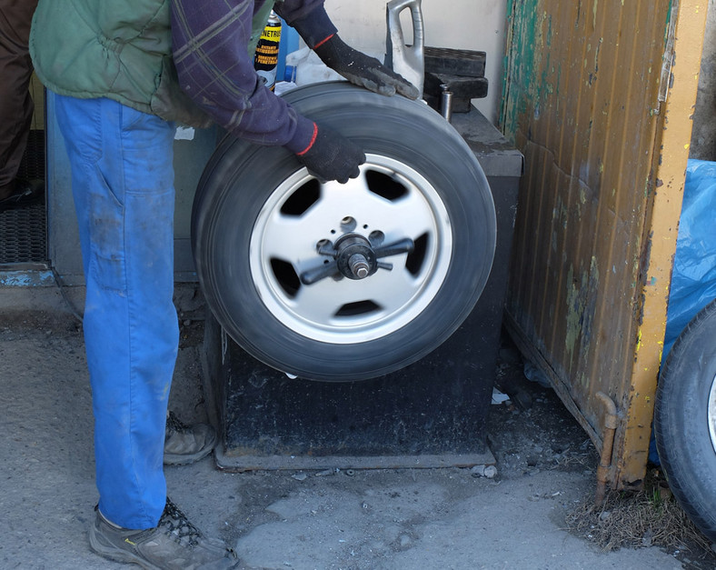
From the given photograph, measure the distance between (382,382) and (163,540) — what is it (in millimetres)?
823

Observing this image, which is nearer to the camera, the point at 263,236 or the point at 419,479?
the point at 263,236

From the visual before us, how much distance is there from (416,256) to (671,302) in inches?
33.2

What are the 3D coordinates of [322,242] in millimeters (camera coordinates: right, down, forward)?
(-95, -113, 2281)

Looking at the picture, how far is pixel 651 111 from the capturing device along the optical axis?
2176 millimetres

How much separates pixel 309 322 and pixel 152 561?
754mm

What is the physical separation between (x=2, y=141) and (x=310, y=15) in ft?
6.44

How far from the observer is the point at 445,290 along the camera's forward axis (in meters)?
2.37

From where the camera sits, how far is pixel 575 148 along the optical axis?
8.83ft

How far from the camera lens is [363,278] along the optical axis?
7.63ft

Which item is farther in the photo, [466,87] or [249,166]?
[466,87]

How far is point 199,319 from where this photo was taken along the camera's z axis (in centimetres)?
366

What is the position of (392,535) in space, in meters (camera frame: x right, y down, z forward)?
(0.10, 0.72, 2.49)

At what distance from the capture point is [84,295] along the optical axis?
3.56m

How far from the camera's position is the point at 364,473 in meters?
2.79

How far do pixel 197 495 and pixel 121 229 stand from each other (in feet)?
3.21

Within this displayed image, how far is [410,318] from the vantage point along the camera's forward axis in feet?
7.84

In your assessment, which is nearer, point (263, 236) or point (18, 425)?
point (263, 236)

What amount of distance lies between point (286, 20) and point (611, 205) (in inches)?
41.8

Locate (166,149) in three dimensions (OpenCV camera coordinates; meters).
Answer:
(-0.46, -0.32, 2.05)

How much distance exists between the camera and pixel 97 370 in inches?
85.3
